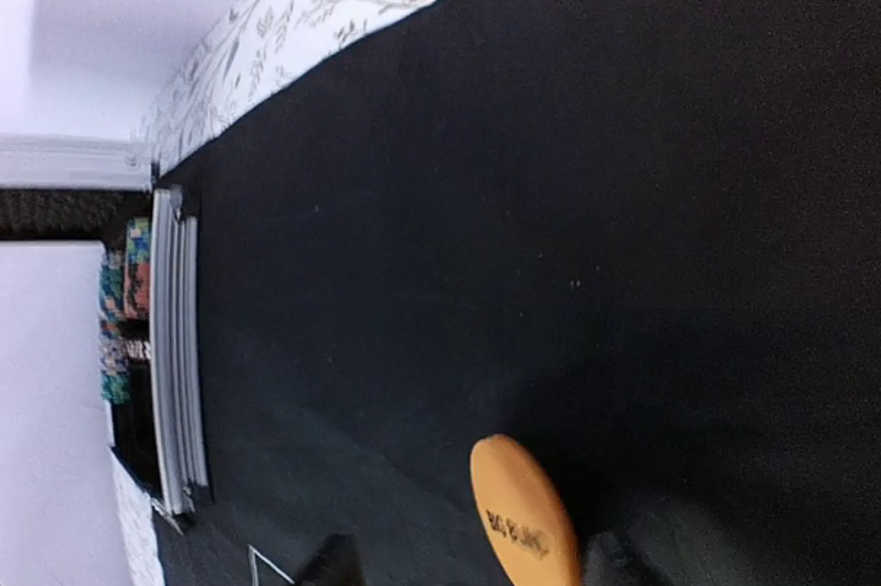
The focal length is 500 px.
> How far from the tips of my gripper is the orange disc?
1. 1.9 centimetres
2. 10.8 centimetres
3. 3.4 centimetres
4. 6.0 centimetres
1
